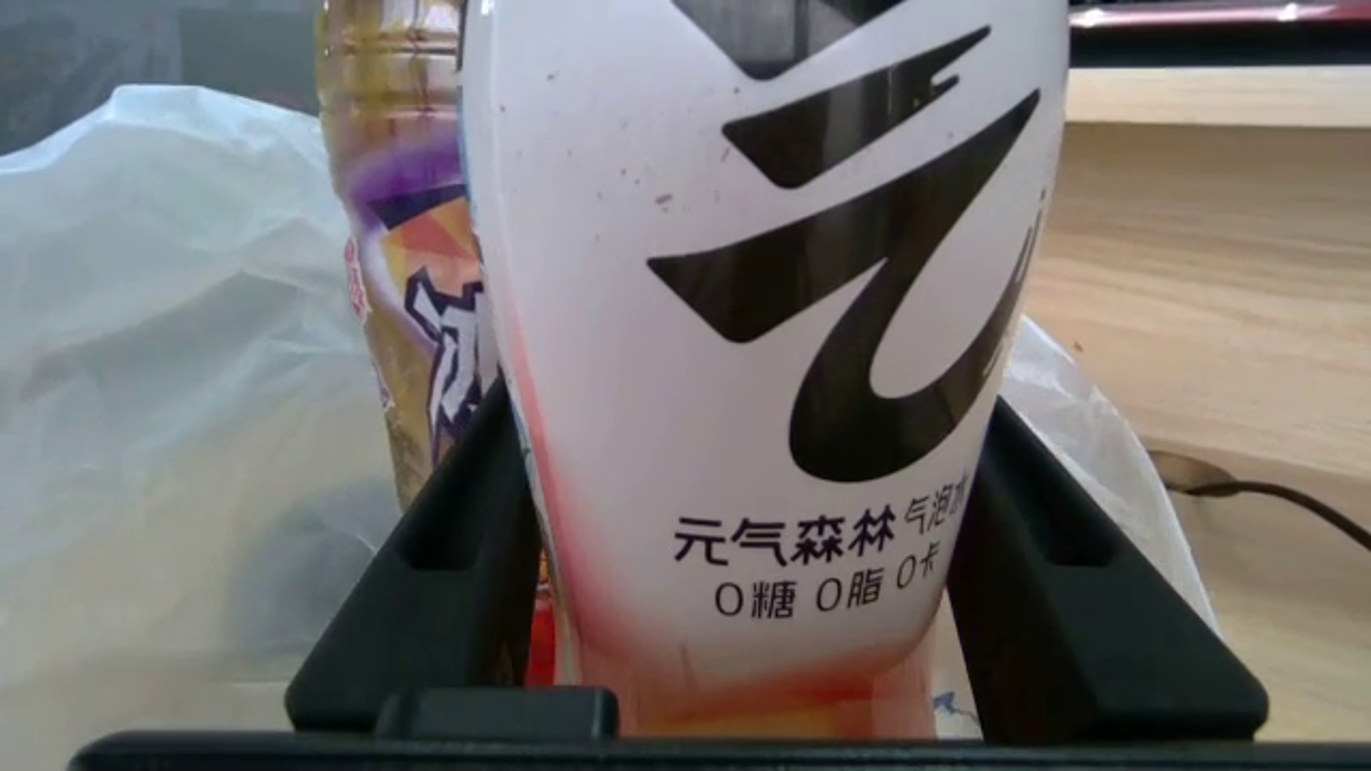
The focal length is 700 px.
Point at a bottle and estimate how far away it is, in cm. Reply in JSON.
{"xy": [763, 163], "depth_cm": 5.9}
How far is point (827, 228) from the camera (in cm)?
6.3
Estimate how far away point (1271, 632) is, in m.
0.251
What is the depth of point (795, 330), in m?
0.066
